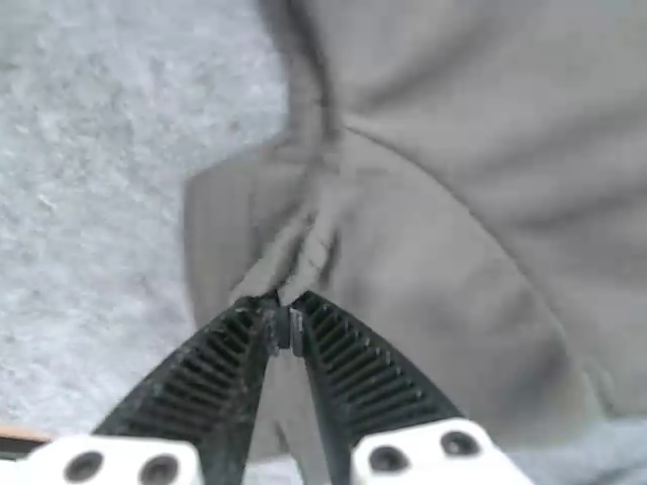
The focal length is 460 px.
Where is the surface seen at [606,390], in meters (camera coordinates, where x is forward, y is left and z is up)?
(0.158, -0.099, -0.053)

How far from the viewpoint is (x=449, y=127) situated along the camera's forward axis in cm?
12.2

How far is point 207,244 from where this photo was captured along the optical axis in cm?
13.5

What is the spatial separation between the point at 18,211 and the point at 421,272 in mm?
117

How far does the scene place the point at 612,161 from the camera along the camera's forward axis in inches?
4.90

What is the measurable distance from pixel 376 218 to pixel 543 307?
63 mm

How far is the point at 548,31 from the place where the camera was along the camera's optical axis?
112mm

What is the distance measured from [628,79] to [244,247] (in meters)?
0.111

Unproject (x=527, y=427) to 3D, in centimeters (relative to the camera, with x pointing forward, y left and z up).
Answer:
(16.3, -7.4, -6.7)

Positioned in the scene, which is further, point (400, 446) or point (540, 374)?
point (540, 374)

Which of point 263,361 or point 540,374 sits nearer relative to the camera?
point 263,361

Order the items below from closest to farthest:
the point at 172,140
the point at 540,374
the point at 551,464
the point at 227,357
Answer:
the point at 227,357, the point at 172,140, the point at 540,374, the point at 551,464

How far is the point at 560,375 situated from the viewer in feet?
0.510

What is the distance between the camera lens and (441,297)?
0.142 meters

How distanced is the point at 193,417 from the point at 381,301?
74mm

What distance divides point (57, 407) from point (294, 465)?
3.40 inches

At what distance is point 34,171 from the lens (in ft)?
0.413

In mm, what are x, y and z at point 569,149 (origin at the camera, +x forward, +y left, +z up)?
(124, -68, 24)

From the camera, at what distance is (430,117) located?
0.121 meters

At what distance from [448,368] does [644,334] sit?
0.063 m

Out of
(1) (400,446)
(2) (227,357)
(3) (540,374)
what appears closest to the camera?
(1) (400,446)

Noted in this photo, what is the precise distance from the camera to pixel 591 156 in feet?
0.408

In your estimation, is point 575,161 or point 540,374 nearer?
point 575,161
